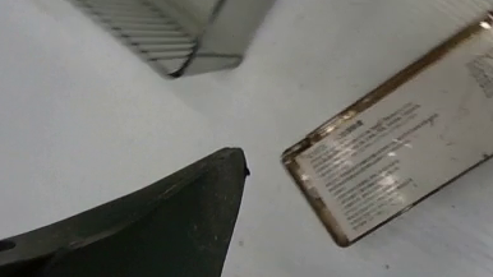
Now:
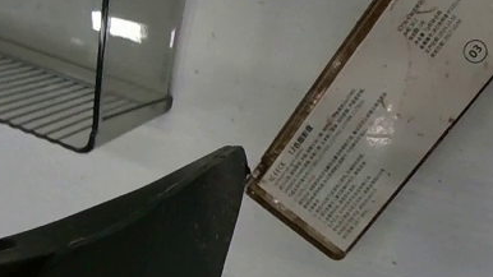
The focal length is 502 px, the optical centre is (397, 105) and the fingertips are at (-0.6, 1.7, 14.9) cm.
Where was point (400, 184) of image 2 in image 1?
[421, 196]
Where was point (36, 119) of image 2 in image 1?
[138, 36]
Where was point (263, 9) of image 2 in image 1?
[352, 9]
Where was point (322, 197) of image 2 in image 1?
[349, 186]
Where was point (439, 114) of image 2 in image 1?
[477, 147]
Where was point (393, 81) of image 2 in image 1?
[447, 107]
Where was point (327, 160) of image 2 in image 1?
[365, 155]
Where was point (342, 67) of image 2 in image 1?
[407, 80]
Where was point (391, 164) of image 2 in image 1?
[420, 176]
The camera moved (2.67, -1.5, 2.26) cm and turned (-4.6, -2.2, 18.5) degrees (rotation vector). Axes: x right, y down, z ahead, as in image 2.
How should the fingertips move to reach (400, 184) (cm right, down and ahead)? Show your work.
Same point in image 1: (421, 196)
Lens distortion: small
Corrected for the turn = (421, 196) rotated by (4.6, 2.2, -18.5) degrees = (461, 141)
Disparity in x = 461 − 400 = 61 px
Pixels from centre = 461 − 397 = 64 px
Depth = (focal length × move right − pixels from centre × move ahead) ÷ disparity = (502 × 2.67 − 64 × 2.26) ÷ 61 = (1340.34 − 144.64) ÷ 61 = 1195.7 ÷ 61 = 19.6 cm
Right of the camera = (x − centre x) × depth ÷ focal length = (400 − 397) × 19.6 ÷ 502 = 0.1 cm
Down from the camera = (y − centre y) × depth ÷ focal length = (184 − 105) × 19.6 ÷ 502 = 3.1 cm
Offset = (right, down, depth) − fingertips = (0.1, 3.1, 19.6) − (-0.6, 1.7, 14.9) = (0.7, 1.4, 4.7) cm
Between the fingers? no
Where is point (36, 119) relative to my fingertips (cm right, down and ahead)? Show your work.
Same point in image 1: (138, 36)
Lens distortion: small
Corrected for the turn = (138, 36) rotated by (4.6, 2.2, -18.5) degrees = (145, 79)
Disparity in x = 145 − 36 = 109 px
Pixels from centre = 145 − 397 = -252 px
Depth = (focal length × move right − pixels from centre × move ahead) ÷ disparity = (502 × 2.67 − (-252) × 2.26) ÷ 109 = (1340.34 − (-569.52)) ÷ 109 = 1909.86 ÷ 109 = 17.5 cm
Right of the camera ≈ -12.8 cm
Down from the camera ≈ 0.5 cm
Offset = (right, down, depth) − fingertips = (-12.8, 0.5, 17.5) − (-0.6, 1.7, 14.9) = (-12.2, -1.2, 2.6) cm
Between the fingers? no
